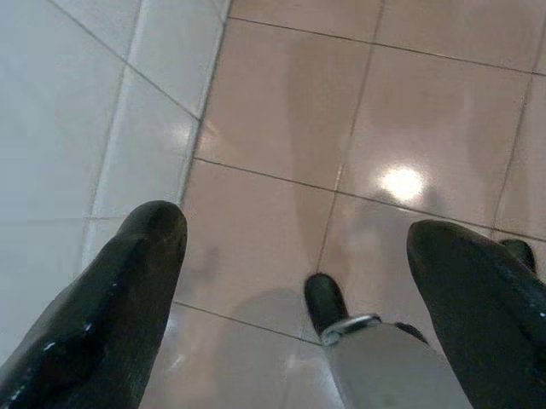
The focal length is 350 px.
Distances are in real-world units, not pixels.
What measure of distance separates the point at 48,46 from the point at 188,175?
38.1 cm

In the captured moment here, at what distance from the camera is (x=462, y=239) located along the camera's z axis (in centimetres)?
7.9

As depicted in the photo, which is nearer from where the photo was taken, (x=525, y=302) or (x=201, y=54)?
(x=525, y=302)

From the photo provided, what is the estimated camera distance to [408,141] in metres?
0.635

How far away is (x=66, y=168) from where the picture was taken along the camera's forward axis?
35.4 cm

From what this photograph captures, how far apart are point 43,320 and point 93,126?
1.213 ft

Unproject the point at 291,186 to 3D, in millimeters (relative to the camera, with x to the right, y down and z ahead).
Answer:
(31, -35, 661)

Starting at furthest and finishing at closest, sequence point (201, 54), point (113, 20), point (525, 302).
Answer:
point (201, 54), point (113, 20), point (525, 302)

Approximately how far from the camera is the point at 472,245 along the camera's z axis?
0.249 feet

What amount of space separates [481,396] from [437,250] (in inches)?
1.27

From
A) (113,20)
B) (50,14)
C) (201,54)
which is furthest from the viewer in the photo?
(201,54)

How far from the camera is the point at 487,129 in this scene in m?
0.618

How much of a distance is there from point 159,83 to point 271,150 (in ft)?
0.793

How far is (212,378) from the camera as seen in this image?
681 millimetres

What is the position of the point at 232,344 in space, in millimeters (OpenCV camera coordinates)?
(-82, 271, 674)

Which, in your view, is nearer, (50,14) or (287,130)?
(50,14)

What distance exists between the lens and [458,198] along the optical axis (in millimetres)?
622

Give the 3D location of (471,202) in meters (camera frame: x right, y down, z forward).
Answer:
(0.349, -0.004, 0.619)

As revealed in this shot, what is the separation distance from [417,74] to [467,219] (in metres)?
0.277

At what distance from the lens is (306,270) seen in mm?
656

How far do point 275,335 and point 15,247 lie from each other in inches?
18.56

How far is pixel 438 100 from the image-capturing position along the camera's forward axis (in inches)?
24.81
